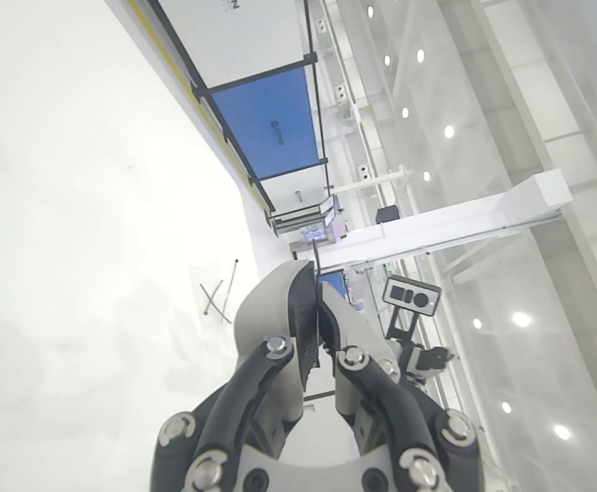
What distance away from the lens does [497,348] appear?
3.517 metres

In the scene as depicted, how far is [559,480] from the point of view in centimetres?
258.7

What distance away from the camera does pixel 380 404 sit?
0.068 m

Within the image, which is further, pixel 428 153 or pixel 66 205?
pixel 428 153

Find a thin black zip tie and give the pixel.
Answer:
(317, 259)

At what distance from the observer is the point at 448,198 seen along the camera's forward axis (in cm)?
419.1

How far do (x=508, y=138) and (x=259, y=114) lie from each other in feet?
9.090

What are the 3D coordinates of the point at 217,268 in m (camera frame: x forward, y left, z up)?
(0.498, 0.140, -0.041)

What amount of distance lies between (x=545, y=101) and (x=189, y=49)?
10.492ft

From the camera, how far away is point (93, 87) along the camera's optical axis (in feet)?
1.019

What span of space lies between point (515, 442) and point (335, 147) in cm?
517.0

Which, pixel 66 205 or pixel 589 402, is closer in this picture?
pixel 66 205

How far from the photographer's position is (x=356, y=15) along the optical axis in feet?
18.447

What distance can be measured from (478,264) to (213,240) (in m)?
4.242

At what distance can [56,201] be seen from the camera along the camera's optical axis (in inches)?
8.90

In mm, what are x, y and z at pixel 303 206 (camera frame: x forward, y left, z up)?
(4861, -94, 633)

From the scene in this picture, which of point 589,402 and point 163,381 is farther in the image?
point 589,402

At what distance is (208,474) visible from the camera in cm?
5.5
